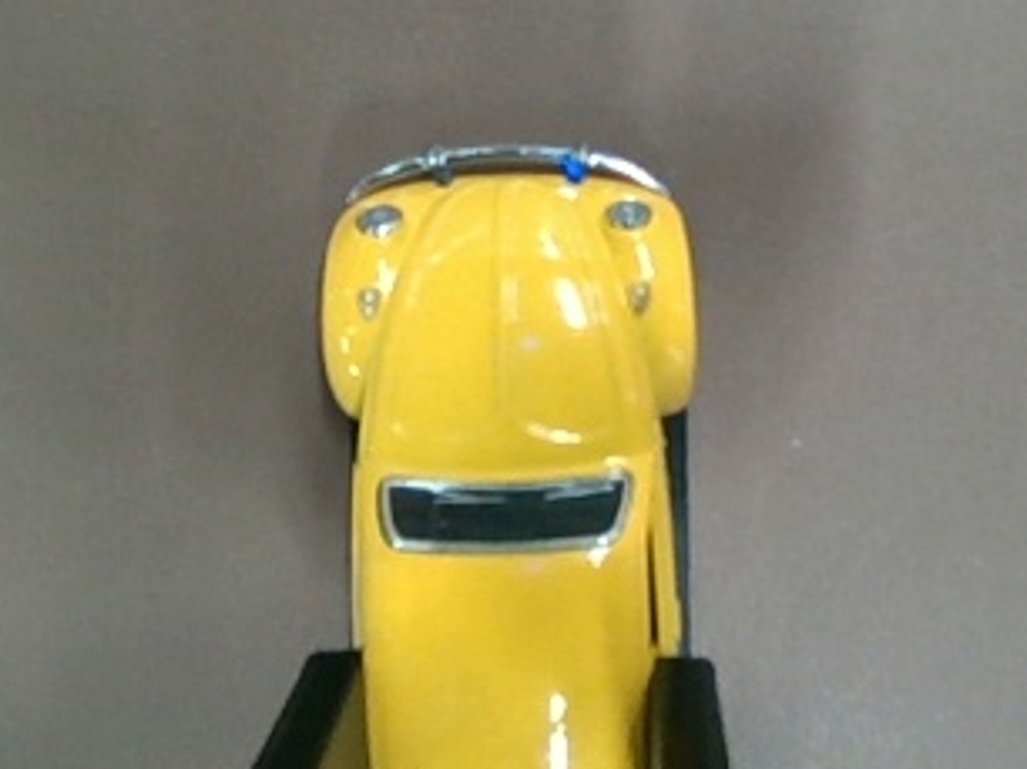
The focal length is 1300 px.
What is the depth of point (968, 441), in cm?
17.4
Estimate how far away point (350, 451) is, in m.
0.17
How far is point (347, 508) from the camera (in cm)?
17.4
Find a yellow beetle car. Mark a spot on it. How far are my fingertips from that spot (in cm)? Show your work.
Where the fingertips would meet: at (517, 733), depth ≈ 16.4 cm
Yellow beetle car: at (508, 307), depth ≈ 14.2 cm
Forward = object depth - fingertip depth = 14.2 - 16.4 = -2.2 cm
Right of the fingertips ≈ 0.1 cm
Down from the fingertips ≈ -5.5 cm
Distance = sqrt(forward^2 + right^2 + down^2) = sqrt((-2.2)^2 + 0.1^2 + (-5.5)^2) = 5.9 cm
